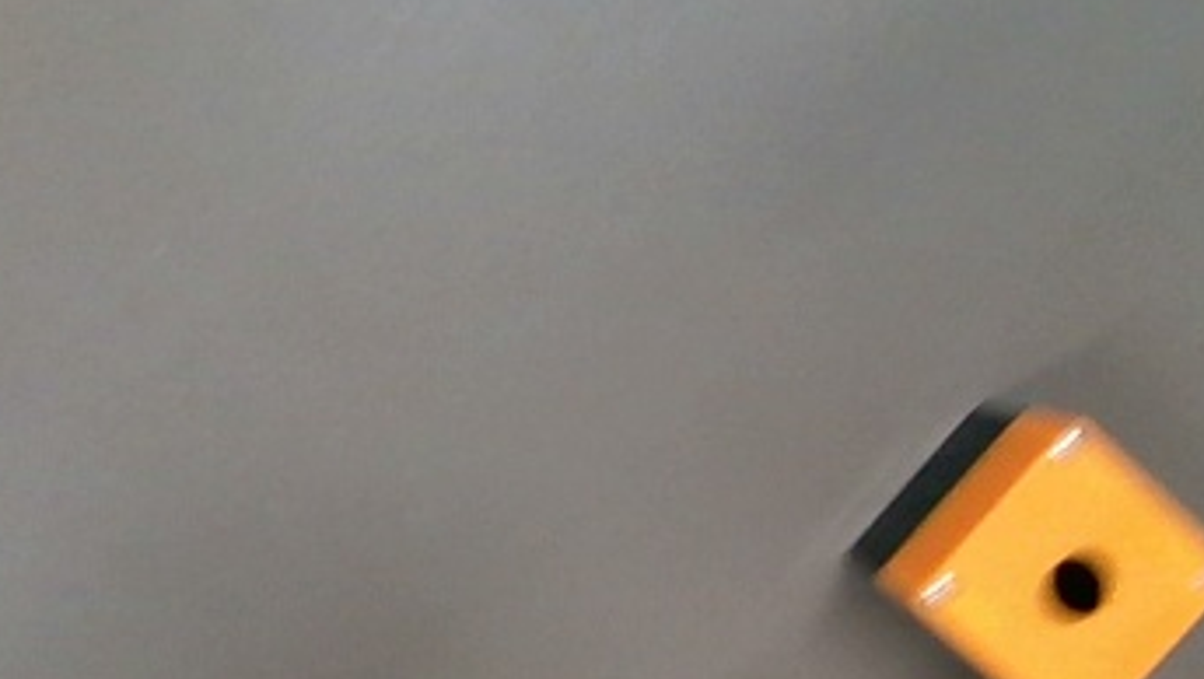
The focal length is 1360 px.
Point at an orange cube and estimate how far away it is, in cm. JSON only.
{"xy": [1030, 544], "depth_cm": 41.6}
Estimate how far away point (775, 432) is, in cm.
46.7
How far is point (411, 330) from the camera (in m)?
0.451
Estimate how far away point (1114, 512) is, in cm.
41.6
